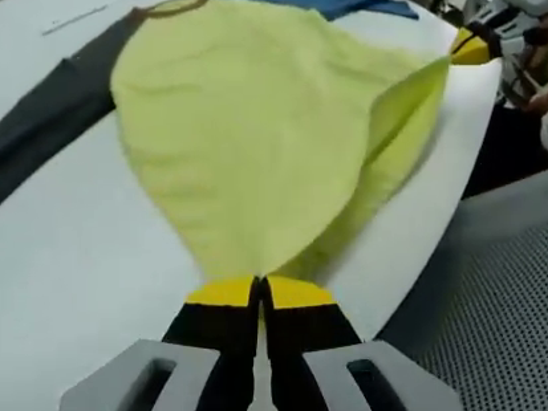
Operator: Measure pixel (267, 234) to pixel (435, 241), straight line. In cm, please.
Robot: 13.6 cm
Operator: Measure pixel (82, 263) to pixel (96, 329), straight line. In cm, please.
Robot: 5.0 cm
Operator: Measure pixel (276, 32) to pixel (316, 334), straight line. In cm, please.
Robot: 35.2 cm
Operator: So how far away from us is pixel (316, 334) in this picture? In cm, please.
Robot: 7.7 cm
Operator: How far does the camera sit from pixel (96, 329)? In cm, please.
Robot: 14.8 cm
Operator: camera to pixel (276, 32) distance pls
In cm, please.
Robot: 31.4 cm
